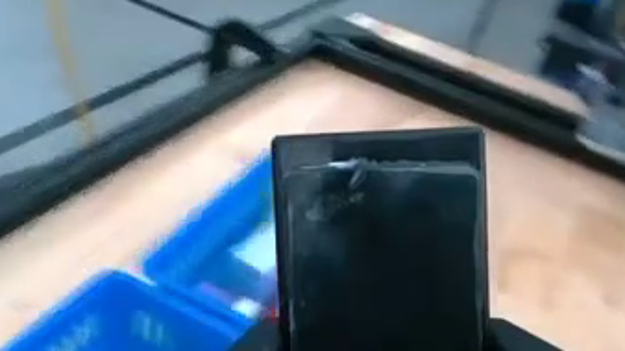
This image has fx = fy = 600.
Camera distance of the spot at x=359, y=198? Tell me briefly.
Answer: About 95 millimetres from the camera.
Quick one: the flat dark grey rectangular block at pixel x=387, y=313 or the spot at x=502, y=233, which is farther out from the camera? Tell me briefly.
Answer: The spot at x=502, y=233, it's more distant.
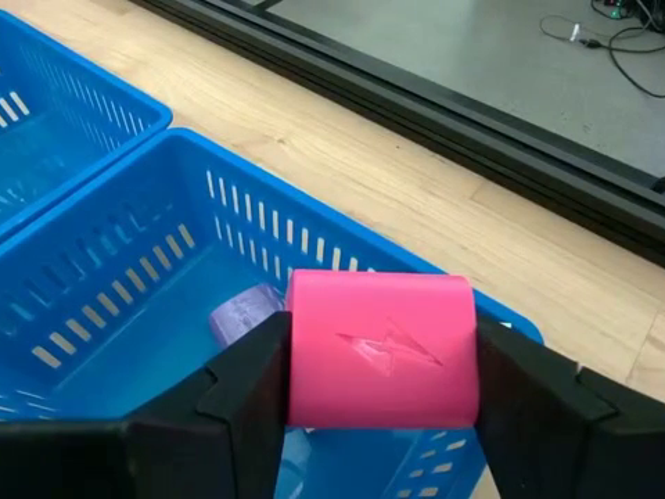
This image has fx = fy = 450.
Camera distance of the blue tray at pixel x=94, y=297? Tell me briefly.
Answer: About 171 millimetres from the camera.
Quick one: the spot at x=103, y=143 or the spot at x=327, y=470, which is farther out from the camera? Tell me briefly.
Answer: The spot at x=103, y=143, it's more distant.
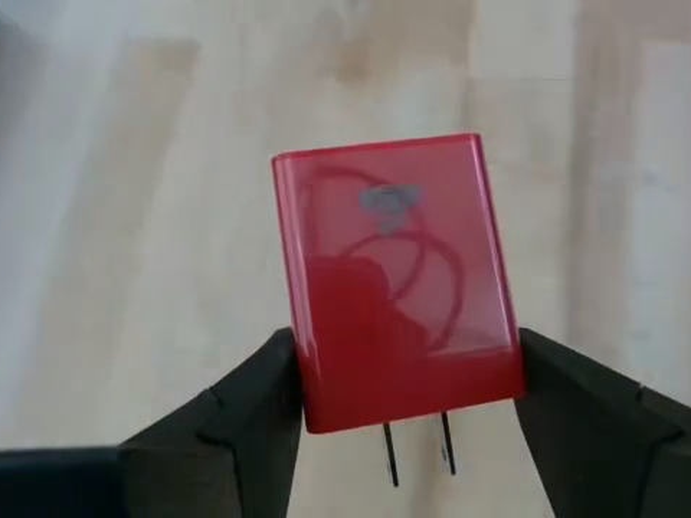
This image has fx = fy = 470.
Camera distance of the red block at pixel x=395, y=281? Tell me briefly.
Answer: About 96 millimetres from the camera.
Quick one: the spot at x=193, y=382 or the spot at x=364, y=212, which is farther out from the camera? Tell me briefly.
Answer: The spot at x=193, y=382, it's more distant.
